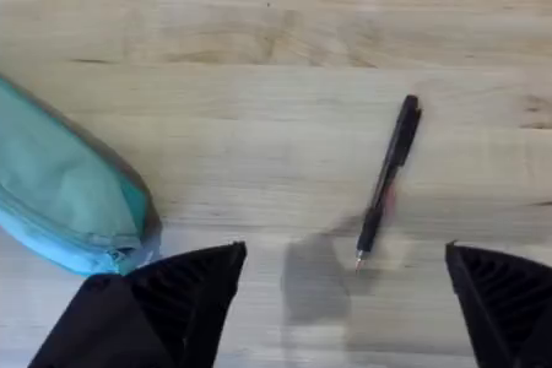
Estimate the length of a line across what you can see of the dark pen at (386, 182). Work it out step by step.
Actual span ≈ 14.2 cm
Endpoints: (358, 268), (415, 97)
Span in pixels = √((415 − 358)² + (268 − 97)²) = 180 px
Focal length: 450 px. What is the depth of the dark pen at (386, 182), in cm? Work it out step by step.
Distance = focal length × actual span ÷ span in pixels = 450 × 14.2 ÷ 180 = 35.5 cm
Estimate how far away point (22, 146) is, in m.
0.300
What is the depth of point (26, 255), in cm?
36.5
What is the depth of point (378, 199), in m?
0.352
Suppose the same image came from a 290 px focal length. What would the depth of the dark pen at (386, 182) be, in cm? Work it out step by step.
Distance = focal length × actual span ÷ span in pixels = 290 × 14.2 ÷ 180 = 22.9 cm
